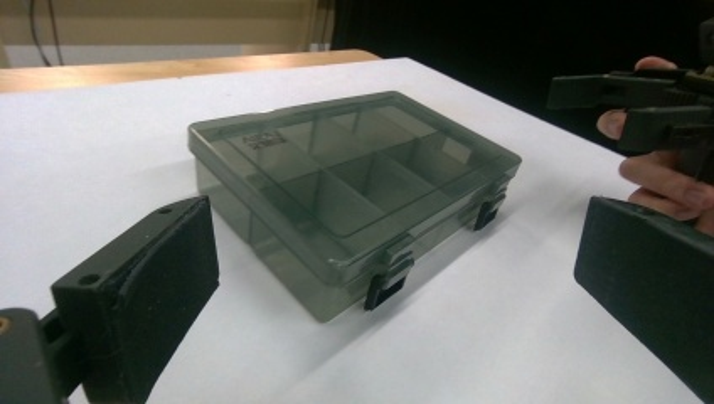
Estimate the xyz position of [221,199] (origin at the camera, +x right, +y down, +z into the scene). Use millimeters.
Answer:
(-78, -2, 211)

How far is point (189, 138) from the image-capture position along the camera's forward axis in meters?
0.212

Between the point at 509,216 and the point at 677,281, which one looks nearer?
the point at 677,281

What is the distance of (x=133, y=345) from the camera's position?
0.061m

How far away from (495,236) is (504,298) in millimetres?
61

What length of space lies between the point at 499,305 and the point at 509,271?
0.034m

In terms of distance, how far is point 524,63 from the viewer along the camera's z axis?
975mm

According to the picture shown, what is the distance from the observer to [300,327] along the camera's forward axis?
6.91 inches

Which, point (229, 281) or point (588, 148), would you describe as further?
point (588, 148)

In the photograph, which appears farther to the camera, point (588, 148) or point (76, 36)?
point (76, 36)

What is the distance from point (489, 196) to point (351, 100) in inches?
5.31

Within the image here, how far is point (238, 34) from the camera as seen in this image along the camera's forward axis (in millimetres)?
1580

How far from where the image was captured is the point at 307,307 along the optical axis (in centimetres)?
18.1

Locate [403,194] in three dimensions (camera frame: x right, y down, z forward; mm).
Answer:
(26, -4, 209)

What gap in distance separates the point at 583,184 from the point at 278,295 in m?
0.342

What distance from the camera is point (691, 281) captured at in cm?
7.0

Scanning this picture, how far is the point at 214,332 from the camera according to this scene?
16.4cm

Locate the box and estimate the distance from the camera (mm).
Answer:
[346,191], 199 mm
